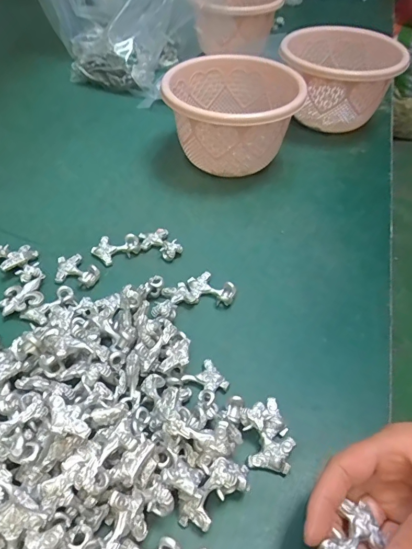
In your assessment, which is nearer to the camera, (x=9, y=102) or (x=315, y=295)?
(x=315, y=295)

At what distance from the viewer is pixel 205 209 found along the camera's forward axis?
0.42 metres

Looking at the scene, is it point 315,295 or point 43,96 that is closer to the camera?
point 315,295

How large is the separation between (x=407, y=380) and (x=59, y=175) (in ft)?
3.54

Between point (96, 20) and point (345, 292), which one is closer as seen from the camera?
point (345, 292)

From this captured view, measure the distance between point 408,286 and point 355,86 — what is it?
1069 mm

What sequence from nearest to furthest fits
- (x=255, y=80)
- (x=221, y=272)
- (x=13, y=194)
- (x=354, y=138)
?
(x=221, y=272) < (x=13, y=194) < (x=255, y=80) < (x=354, y=138)

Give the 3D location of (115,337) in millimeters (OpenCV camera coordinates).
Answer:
(-66, 46, 294)

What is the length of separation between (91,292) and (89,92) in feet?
1.21

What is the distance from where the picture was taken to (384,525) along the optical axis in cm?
21.2

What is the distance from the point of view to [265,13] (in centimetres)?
57.8

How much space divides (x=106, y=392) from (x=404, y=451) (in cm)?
16.8

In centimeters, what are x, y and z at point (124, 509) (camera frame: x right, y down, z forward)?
(-4.3, 12.3, 21.3)

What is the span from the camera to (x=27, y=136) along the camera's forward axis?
0.50 meters

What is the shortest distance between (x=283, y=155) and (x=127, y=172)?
0.19 metres

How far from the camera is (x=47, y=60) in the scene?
2.023 feet

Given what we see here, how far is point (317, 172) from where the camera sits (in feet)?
1.53

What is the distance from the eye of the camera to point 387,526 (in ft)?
0.69

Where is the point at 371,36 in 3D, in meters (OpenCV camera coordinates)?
(0.216, -0.310, 0.535)

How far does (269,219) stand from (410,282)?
1169 millimetres

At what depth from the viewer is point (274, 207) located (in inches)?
16.86

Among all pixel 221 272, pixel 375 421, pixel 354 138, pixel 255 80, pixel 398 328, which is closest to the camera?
pixel 375 421

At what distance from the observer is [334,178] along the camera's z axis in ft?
1.53
